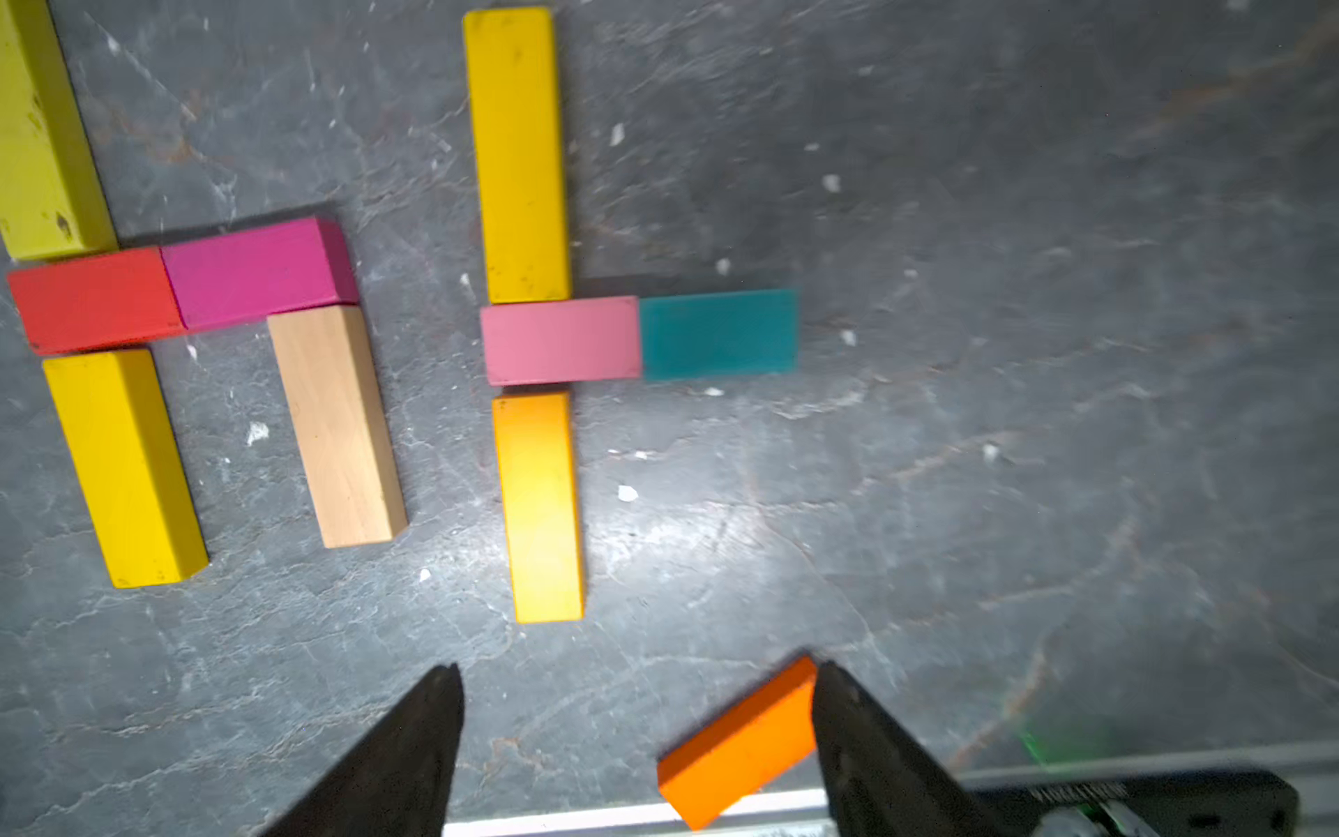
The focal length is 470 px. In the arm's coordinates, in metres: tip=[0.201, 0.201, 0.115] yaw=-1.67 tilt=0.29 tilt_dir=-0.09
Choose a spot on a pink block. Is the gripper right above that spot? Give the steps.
Pink block: at (558, 340)
Spot straight below the gripper: (653, 499)
Gap right in the picture ≈ -0.035 m
Gap up in the picture ≈ 0.063 m
Picture right, in the arm's axes = (cos(yaw), sin(yaw)) = (cos(-1.67), sin(-1.67)) = (-0.099, -0.995)
Picture up, in the arm's axes = (-sin(yaw), cos(yaw)) = (0.995, -0.099)
Move = gap right × picture right + gap up × picture up = -0.035 × (-0.099, -0.995) + 0.063 × (0.995, -0.099) = (0.066, 0.029) m
New position = tip + move = (0.201, 0.201) + (0.066, 0.029) = (0.267, 0.230) m
Distance to move = √(0.066² + 0.029²) = 0.072 m
Lined up (within 0.02 m)? 0.072 ≥ 0.02, so no
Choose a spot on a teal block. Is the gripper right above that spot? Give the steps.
Teal block: at (718, 333)
Spot straight below the gripper: (653, 499)
Gap right in the picture ≈ 0.025 m
Gap up in the picture ≈ 0.066 m
Picture right, in the arm's axes = (cos(yaw), sin(yaw)) = (cos(-1.67), sin(-1.67)) = (-0.099, -0.995)
Picture up, in the arm's axes = (-sin(yaw), cos(yaw)) = (0.995, -0.099)
Move = gap right × picture right + gap up × picture up = 0.025 × (-0.099, -0.995) + 0.066 × (0.995, -0.099) = (0.063, -0.031) m
New position = tip + move = (0.201, 0.201) + (0.063, -0.031) = (0.264, 0.170) m
Distance to move = √(0.063² + (-0.031)²) = 0.070 m
Lined up (within 0.02 m)? 0.070 ≥ 0.02, so no
